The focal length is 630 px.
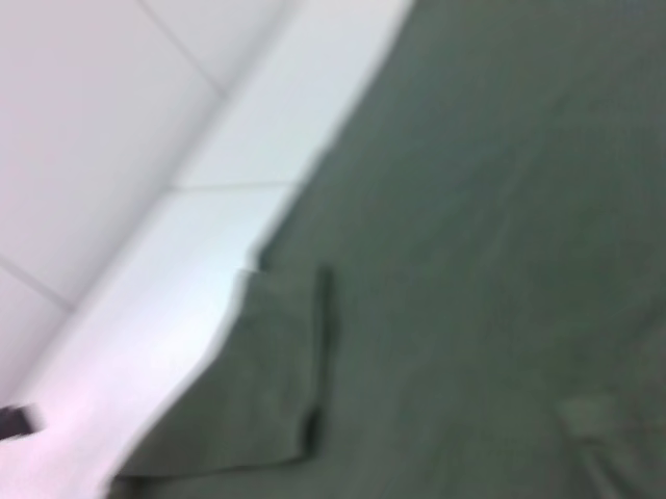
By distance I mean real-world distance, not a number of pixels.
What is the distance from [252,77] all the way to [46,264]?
42.2cm

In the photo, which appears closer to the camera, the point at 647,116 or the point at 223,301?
the point at 647,116

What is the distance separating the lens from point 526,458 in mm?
334

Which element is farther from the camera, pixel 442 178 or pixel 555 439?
pixel 442 178

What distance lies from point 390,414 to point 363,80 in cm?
48.1

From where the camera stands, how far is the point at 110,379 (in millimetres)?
688

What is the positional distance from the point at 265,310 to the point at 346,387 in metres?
0.138

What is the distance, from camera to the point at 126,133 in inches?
35.10

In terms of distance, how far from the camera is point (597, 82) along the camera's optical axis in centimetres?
49.9

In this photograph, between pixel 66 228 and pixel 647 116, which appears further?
pixel 66 228

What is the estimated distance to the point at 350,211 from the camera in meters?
0.603

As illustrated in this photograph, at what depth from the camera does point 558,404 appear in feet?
1.127

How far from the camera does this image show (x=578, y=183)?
443mm

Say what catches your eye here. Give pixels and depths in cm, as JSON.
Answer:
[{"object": "shirt", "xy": [500, 208], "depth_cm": 47.7}]

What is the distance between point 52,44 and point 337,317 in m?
0.578

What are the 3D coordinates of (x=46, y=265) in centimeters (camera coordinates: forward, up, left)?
(84.2, -2.0, 38.7)

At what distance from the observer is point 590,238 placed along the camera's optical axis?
0.405 metres

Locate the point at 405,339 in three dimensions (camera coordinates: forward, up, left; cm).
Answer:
(44.9, -6.3, -4.7)
